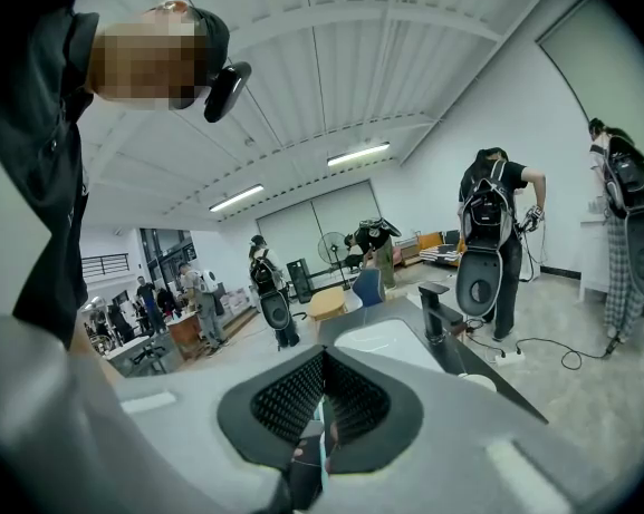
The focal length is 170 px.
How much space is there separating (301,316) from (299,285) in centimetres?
94.5

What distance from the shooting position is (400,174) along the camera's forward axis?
411.5 cm

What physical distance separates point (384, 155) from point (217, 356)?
5632 millimetres

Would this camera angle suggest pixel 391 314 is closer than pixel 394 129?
Yes

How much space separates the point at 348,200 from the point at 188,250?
541.8 cm

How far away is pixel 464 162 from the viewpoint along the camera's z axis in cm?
211.9

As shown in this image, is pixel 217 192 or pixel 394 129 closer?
pixel 394 129

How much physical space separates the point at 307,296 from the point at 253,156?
3085 millimetres

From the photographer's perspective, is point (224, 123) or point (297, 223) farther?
point (297, 223)

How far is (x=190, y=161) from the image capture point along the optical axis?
1.85 m

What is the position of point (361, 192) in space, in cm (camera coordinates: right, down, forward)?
(104.8, -175.7, 435.3)

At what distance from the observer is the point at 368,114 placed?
211.1 centimetres

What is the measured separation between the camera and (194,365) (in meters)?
2.21

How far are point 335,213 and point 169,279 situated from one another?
21.157ft

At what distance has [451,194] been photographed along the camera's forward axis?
273.0 centimetres

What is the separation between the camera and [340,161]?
9.002 feet

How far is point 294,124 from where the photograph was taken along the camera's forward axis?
198.6 cm

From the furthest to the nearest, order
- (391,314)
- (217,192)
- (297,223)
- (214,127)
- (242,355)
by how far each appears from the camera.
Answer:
(297,223), (217,192), (242,355), (214,127), (391,314)

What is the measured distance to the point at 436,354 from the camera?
0.38m

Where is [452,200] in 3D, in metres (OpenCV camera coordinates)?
(2.577, -1.150, 2.763)

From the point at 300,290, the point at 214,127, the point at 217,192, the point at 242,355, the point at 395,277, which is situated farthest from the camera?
the point at 300,290

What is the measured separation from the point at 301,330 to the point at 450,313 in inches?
98.15

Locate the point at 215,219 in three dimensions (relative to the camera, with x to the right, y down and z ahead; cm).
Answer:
(-302.1, -109.6, 434.5)
